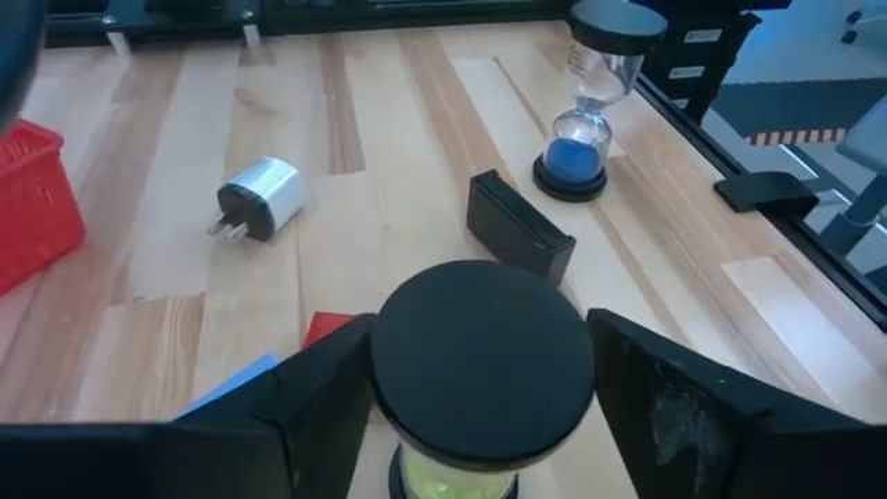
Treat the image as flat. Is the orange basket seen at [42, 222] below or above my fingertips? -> Above.
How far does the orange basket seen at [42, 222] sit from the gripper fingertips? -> 8.9 in.
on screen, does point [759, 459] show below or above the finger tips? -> Below.
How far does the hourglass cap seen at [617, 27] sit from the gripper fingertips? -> 6.7 in.
